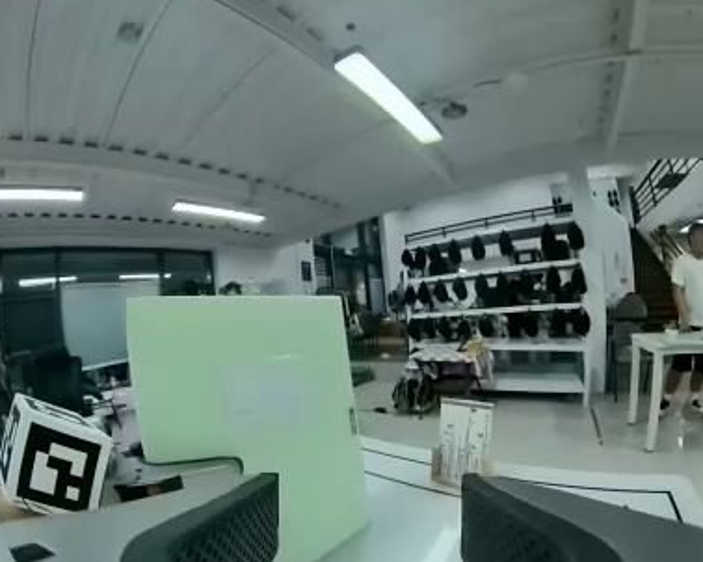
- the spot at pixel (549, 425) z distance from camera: 1.84 m.
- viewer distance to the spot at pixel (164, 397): 0.22 m.
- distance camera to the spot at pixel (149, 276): 4.24 m.
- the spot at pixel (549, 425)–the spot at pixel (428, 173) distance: 3.28 m.
